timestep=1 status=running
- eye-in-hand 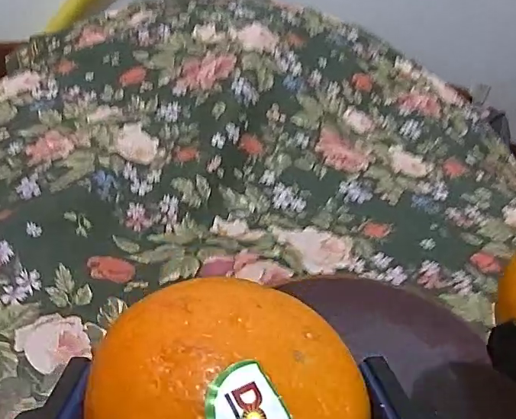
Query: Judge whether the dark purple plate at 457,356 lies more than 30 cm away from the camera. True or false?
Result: false
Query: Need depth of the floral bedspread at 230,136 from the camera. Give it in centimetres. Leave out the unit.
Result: 37.4
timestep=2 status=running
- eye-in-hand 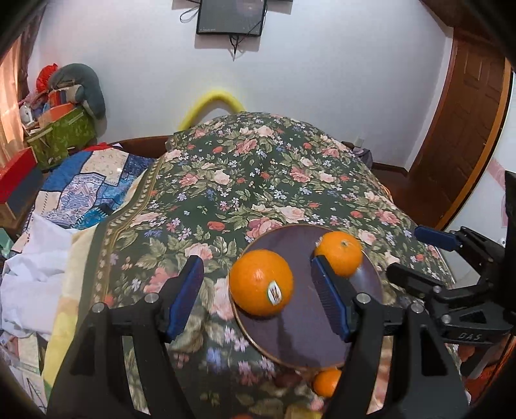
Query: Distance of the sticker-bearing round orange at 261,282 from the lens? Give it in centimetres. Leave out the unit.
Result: 16.5
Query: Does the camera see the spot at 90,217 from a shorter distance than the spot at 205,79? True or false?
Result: true
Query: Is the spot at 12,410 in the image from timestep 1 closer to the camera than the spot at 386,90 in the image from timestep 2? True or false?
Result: true
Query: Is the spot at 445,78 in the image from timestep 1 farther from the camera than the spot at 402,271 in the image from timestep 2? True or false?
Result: true
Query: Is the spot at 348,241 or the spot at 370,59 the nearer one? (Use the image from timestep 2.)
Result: spot at 348,241
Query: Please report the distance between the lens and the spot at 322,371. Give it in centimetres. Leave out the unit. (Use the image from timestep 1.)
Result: 8.6
